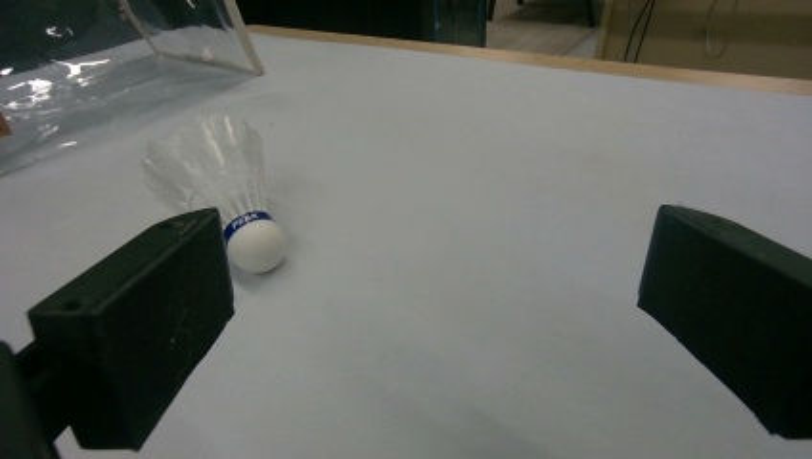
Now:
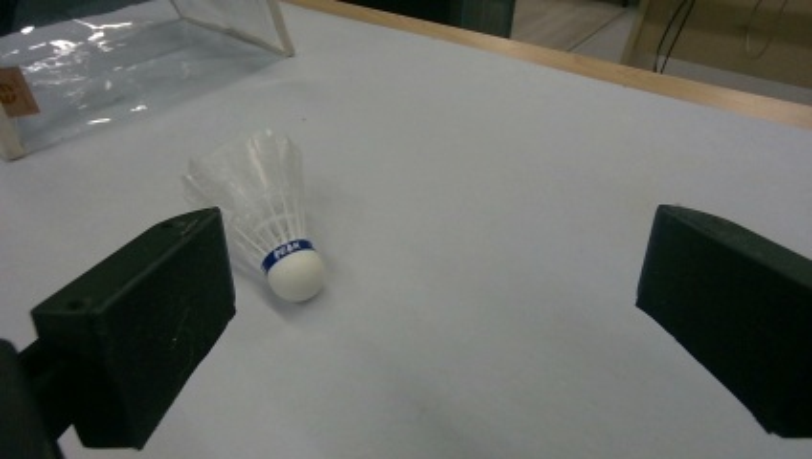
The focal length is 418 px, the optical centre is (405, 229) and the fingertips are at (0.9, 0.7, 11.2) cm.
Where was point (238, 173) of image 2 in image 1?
[195, 152]
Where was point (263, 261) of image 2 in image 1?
[222, 233]
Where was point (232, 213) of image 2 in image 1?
[191, 190]
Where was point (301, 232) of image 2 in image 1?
[260, 206]
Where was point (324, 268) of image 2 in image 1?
[285, 241]
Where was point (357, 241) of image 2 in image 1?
[320, 219]
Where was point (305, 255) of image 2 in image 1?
[263, 225]
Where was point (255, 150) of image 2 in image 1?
[211, 131]
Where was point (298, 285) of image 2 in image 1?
[258, 255]
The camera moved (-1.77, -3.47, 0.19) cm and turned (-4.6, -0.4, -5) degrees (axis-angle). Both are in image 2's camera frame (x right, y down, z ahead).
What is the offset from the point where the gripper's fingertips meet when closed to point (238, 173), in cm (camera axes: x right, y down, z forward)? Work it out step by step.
In image 1: (195, 152)
Lens distortion: small
Corrected for the turn = (195, 152) rotated by (4.6, 0.4, 5) degrees = (204, 99)
Disparity in y = 99 - 173 = -74 px
Pixels from centre = 99 - 229 = -130 px
Depth = (focal length * move down - pixels from centre * move ahead) / disparity = (418 * (-3.47) - (-130) * 0.19) / (-74) = (-1450.46 - (-24.7)) / (-74) = -1425.76 / (-74) = 19.3 cm
Right of the camera = (x - centre x) * depth / focal length = (238 - 405) * 19.3 / 418 = -7.7 cm
Down from the camera = (y - centre y) * depth / focal length = (173 - 229) * 19.3 / 418 = -2.6 cm
From the fingertips = (right, down, depth) - fingertips = (-7.7, -2.6, 19.3) - (0.9, 0.7, 11.2) = (-8.6, -3.3, 8.1) cm
Is that point where the fingertips would close? no
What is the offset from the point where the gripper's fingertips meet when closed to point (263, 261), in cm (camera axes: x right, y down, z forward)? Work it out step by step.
In image 1: (222, 233)
Lens distortion: small
Corrected for the turn = (222, 233) rotated by (4.6, 0.4, 5) degrees = (227, 184)
Disparity in y = 184 - 261 = -77 px
Pixels from centre = 184 - 229 = -45 px
Depth = (focal length * move down - pixels from centre * move ahead) / disparity = (418 * (-3.47) - (-45) * 0.19) / (-77) = (-1450.46 - (-8.55)) / (-77) = -1441.91 / (-77) = 18.7 cm
Right of the camera = (x - centre x) * depth / focal length = (263 - 405) * 18.7 / 418 = -6.4 cm
Down from the camera = (y - centre y) * depth / focal length = (261 - 229) * 18.7 / 418 = 1.4 cm
From the fingertips = (right, down, depth) - fingertips = (-6.4, 1.4, 18.7) - (0.9, 0.7, 11.2) = (-7.3, 0.7, 7.5) cm
Is that point where the fingertips would close? no
